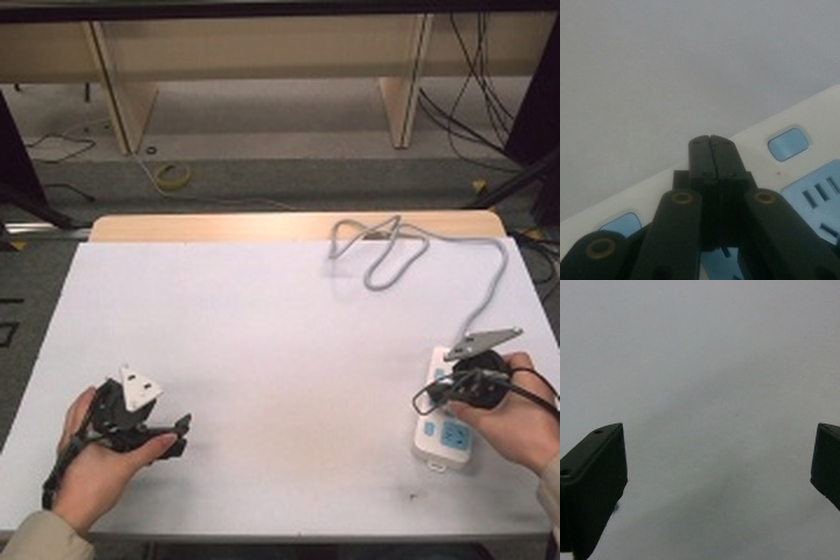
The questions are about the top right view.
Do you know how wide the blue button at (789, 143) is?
roughly 0.5 inches
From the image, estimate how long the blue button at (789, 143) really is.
roughly 0.7 inches
